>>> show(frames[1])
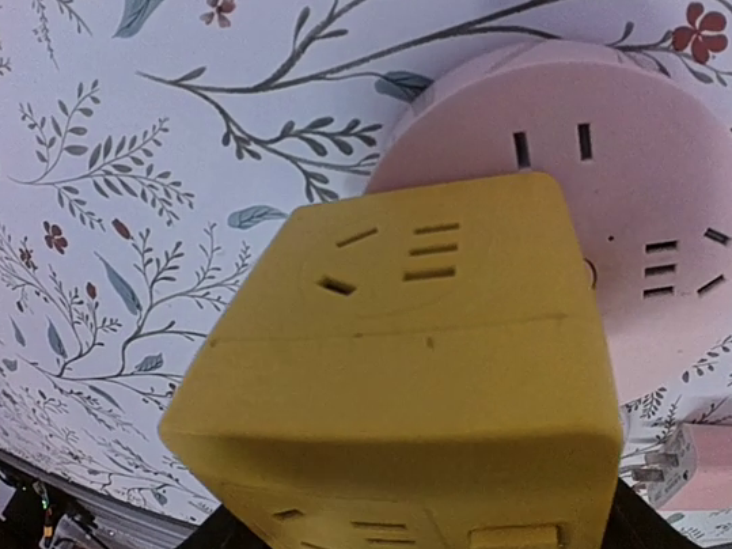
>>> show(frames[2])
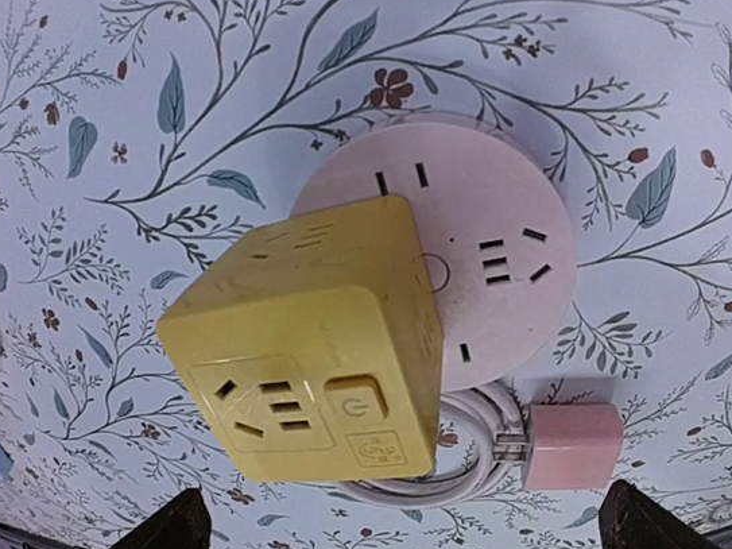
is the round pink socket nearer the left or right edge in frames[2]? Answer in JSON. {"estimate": "right"}
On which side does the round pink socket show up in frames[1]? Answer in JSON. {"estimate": "right"}
